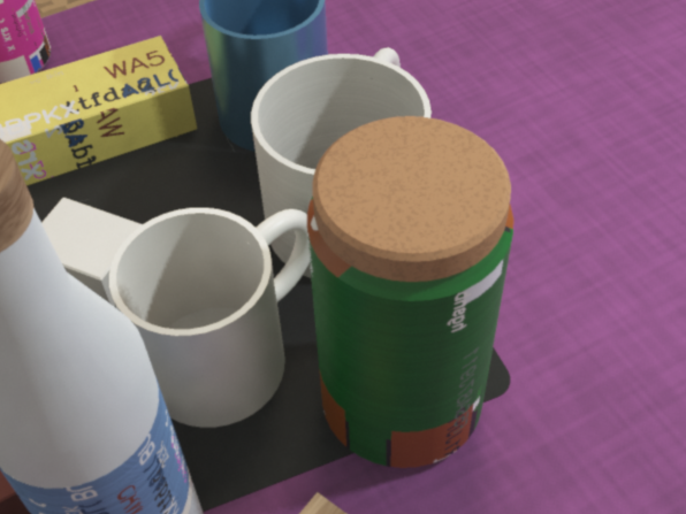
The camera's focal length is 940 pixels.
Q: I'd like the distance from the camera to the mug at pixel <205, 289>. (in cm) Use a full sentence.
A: From the viewpoint of this photo, the mug at pixel <205, 289> is 47.1 centimeters away.
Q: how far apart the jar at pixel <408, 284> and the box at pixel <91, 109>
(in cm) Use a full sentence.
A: From the jar at pixel <408, 284> to the box at pixel <91, 109> it is 28.5 centimeters.
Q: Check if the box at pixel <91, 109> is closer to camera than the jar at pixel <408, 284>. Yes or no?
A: No
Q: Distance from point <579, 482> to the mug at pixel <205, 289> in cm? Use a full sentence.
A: The mug at pixel <205, 289> and point <579, 482> are 20.2 centimeters apart.
